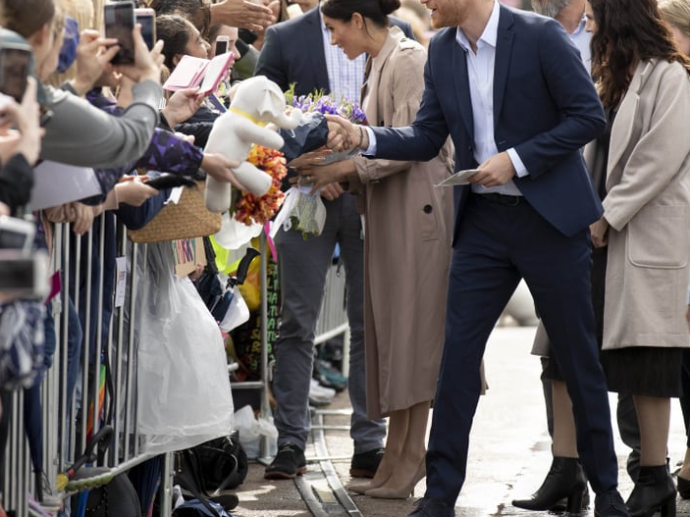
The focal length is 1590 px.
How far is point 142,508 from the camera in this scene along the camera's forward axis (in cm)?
652

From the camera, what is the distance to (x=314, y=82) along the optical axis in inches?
332

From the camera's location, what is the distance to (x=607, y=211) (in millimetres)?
7127

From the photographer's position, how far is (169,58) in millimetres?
6672

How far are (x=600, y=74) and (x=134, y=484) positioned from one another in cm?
280

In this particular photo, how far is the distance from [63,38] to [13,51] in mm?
722

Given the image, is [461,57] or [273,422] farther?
[273,422]

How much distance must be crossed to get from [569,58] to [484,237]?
32.6 inches

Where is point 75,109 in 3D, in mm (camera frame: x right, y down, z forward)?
(-790, -436, 4613)

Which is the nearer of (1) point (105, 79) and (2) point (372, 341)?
(1) point (105, 79)

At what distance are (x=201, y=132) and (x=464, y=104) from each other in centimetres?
114

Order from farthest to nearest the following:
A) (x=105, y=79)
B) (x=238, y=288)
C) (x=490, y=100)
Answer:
1. (x=238, y=288)
2. (x=490, y=100)
3. (x=105, y=79)

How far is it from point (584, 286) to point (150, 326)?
1.82 metres

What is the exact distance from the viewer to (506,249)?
6689 millimetres

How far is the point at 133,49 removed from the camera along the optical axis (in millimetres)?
5133

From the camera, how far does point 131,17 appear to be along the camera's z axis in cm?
508

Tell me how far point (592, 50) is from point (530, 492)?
2096 mm

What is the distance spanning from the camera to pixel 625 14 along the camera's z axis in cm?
715

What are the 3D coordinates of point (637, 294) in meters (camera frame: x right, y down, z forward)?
(1.30, 0.16, 7.09)

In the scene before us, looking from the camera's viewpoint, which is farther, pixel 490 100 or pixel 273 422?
pixel 273 422

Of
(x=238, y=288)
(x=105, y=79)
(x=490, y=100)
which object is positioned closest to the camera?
(x=105, y=79)

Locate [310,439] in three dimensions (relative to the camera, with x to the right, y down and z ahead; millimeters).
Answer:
(-199, 1050, 9188)

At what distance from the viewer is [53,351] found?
498 centimetres
